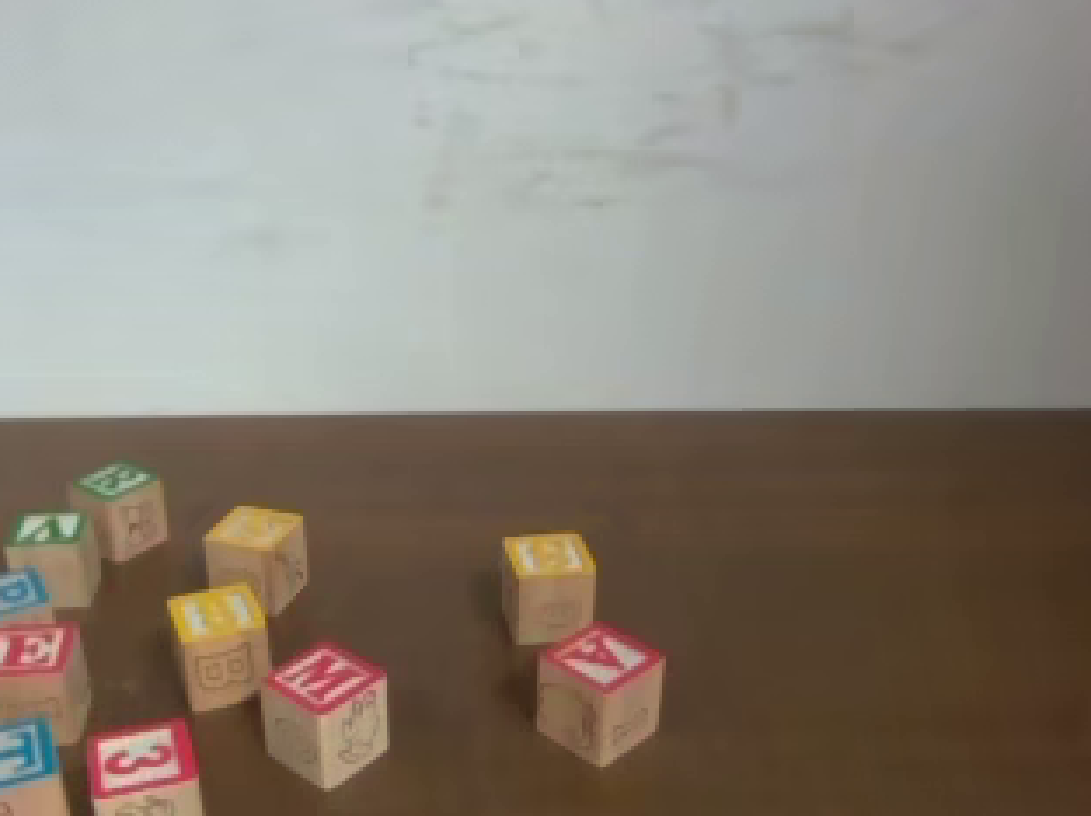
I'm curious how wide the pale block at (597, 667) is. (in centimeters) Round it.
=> Around 4 cm.
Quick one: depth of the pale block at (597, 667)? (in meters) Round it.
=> Around 0.37 m.
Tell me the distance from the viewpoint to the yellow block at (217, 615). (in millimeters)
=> Around 399 mm.
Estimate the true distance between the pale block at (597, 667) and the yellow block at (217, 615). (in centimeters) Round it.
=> Around 13 cm.
